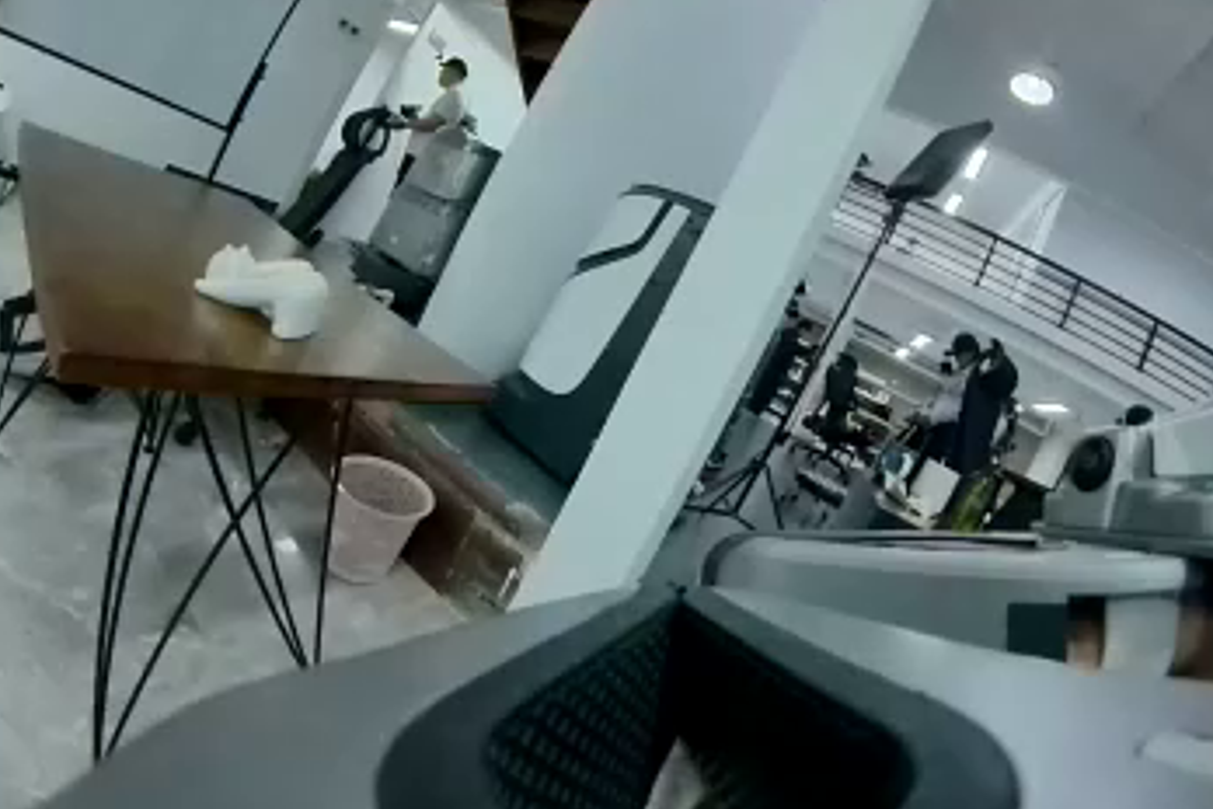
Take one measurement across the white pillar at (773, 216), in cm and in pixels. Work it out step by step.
Physical size ≈ 22.5 cm
Endpoints: (726, 192), (813, 236)
Size in pixels = sqrt((813 - 726)^2 + (236 - 192)^2) = 97 px
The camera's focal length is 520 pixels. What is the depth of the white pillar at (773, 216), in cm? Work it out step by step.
Distance = focal length * physical size / size in pixels = 520 * 22.5 / 97 = 120.6 cm
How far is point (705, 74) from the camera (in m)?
2.363
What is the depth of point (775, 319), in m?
1.191
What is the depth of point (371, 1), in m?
3.317
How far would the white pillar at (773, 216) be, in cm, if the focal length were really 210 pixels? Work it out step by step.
Distance = focal length * physical size / size in pixels = 210 * 22.5 / 97 = 48.7 cm
